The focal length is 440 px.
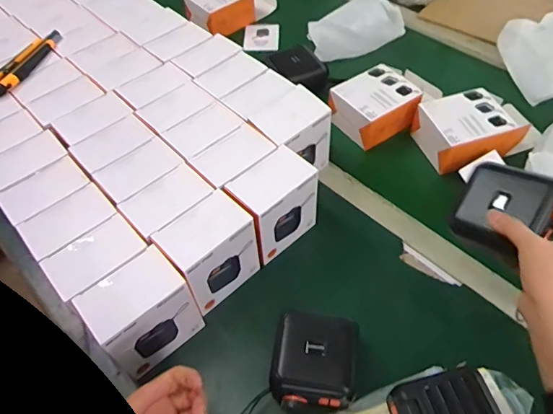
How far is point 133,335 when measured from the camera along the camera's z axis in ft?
1.417

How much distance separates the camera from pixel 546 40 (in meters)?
0.760

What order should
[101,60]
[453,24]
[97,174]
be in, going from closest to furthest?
[97,174]
[101,60]
[453,24]

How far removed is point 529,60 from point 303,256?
1.822 feet

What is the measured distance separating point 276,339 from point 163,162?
25.4 centimetres

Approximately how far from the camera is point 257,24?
0.954 metres

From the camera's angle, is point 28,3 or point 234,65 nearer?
point 234,65

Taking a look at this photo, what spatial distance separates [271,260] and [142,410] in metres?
0.268

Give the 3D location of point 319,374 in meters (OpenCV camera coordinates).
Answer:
(0.043, 0.168, 0.436)

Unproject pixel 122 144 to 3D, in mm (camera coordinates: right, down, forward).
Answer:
(-201, -81, 567)

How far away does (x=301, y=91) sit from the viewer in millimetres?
600

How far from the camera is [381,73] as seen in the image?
0.724m

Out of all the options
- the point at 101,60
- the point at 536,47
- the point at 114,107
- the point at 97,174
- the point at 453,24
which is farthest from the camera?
the point at 453,24

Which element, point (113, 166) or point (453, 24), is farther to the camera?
point (453, 24)

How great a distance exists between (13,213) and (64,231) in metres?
0.075

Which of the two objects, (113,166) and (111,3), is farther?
(111,3)

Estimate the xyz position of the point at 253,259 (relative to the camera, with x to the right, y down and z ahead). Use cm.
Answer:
(-2.9, 6.6, 54.6)

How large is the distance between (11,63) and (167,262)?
447 mm

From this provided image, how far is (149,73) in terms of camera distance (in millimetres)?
660

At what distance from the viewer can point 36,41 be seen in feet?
2.296

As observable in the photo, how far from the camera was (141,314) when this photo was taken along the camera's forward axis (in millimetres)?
423

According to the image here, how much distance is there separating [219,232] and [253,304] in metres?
0.131

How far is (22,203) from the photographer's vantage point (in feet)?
1.690
